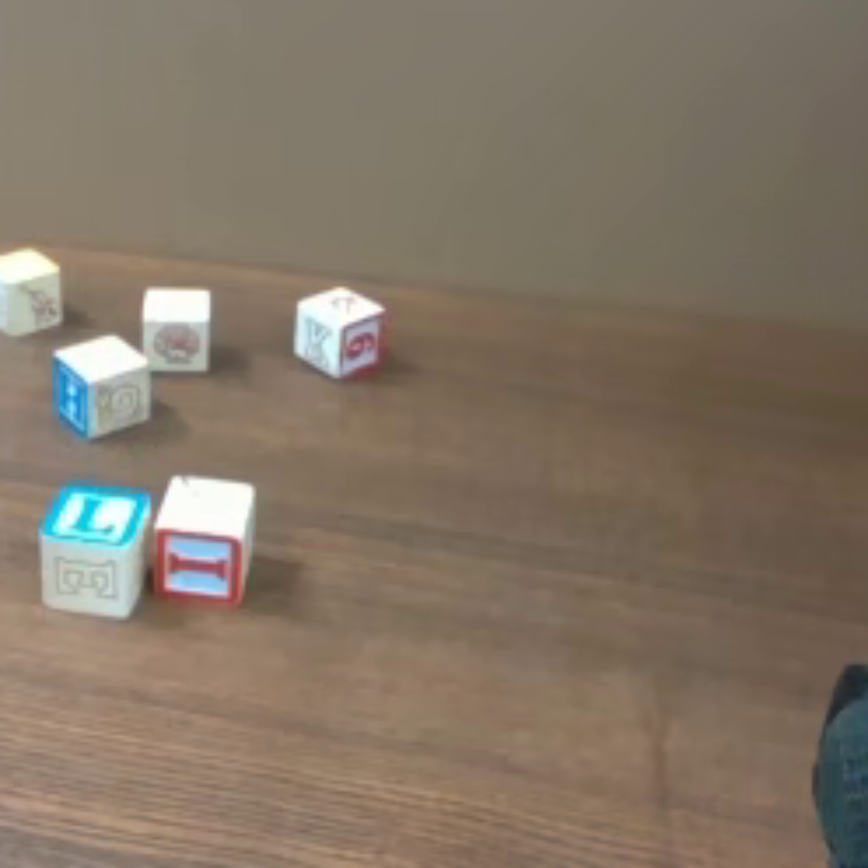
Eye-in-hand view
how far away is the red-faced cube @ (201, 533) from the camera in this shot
Looks like 37.6 cm.
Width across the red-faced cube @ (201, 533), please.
My estimate is 3.1 cm.
